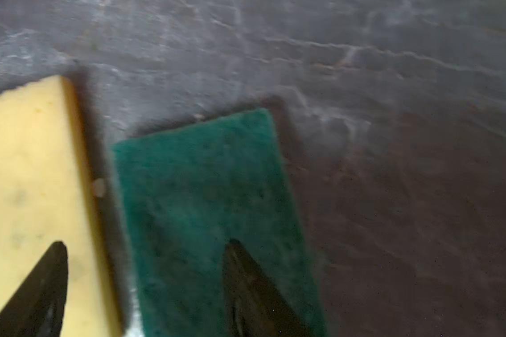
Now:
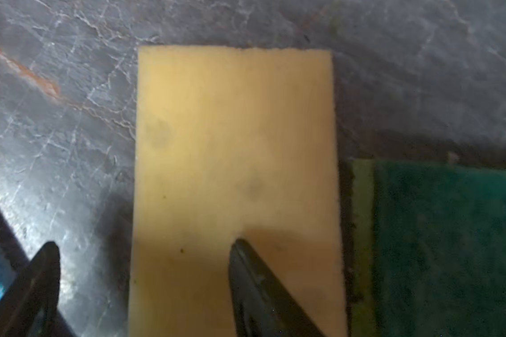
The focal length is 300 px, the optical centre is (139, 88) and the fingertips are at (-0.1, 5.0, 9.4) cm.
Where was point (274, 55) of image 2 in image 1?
[19, 92]
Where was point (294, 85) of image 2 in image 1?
[36, 110]
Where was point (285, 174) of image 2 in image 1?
[39, 179]
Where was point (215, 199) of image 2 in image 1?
out of view
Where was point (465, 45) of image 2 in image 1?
[194, 24]
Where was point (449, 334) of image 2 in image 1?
[177, 263]
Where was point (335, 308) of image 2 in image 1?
[88, 271]
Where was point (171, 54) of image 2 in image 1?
out of view
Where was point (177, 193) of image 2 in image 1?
out of view
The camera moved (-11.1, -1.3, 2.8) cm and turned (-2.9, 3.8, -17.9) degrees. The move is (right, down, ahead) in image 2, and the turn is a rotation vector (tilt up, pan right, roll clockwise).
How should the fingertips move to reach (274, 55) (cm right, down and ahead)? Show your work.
Match in image 1: (19, 92)
Lens distortion: small
Corrected for the turn = (19, 92) rotated by (2.9, -3.8, 17.9) degrees = (2, 35)
Disparity in x = 2 − 274 = -272 px
Pixels from centre = 2 − 139 = -137 px
Depth = (focal length × move right − pixels from centre × move ahead) ÷ disparity = (300 × (-11.1) − (-137) × 2.8) ÷ (-272) = (-3330 − (-383.6)) ÷ (-272) = -2946.4 ÷ (-272) = 10.8 cm
Right of the camera = (x − centre x) × depth ÷ focal length = (274 − 139) × 10.8 ÷ 300 = 4.9 cm
Down from the camera = (y − centre y) × depth ÷ focal length = (55 − 88) × 10.8 ÷ 300 = -1.2 cm
Offset = (right, down, depth) − fingertips = (4.9, -1.2, 10.8) − (-0.1, 5.0, 9.4) = (5.0, -6.2, 1.4) cm
Would the fingertips close on that exact spot? no
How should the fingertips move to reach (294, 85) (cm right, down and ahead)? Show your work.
Match in image 1: (36, 110)
Lens distortion: small
Corrected for the turn = (36, 110) rotated by (2.9, -3.8, 17.9) degrees = (14, 59)
Disparity in x = 14 − 294 = -280 px
Pixels from centre = 14 − 139 = -125 px
Depth = (focal length × move right − pixels from centre × move ahead) ÷ disparity = (300 × (-11.1) − (-125) × 2.8) ÷ (-280) = (-3330 − (-350)) ÷ (-280) = -2980 ÷ (-280) = 10.6 cm
Right of the camera = (x − centre x) × depth ÷ focal length = (294 − 139) × 10.6 ÷ 300 = 5.5 cm
Down from the camera = (y − centre y) × depth ÷ focal length = (85 − 88) × 10.6 ÷ 300 = -0.1 cm
Offset = (right, down, depth) − fingertips = (5.5, -0.1, 10.6) − (-0.1, 5.0, 9.4) = (5.6, -5.1, 1.2) cm
Would the fingertips close on that exact spot? no
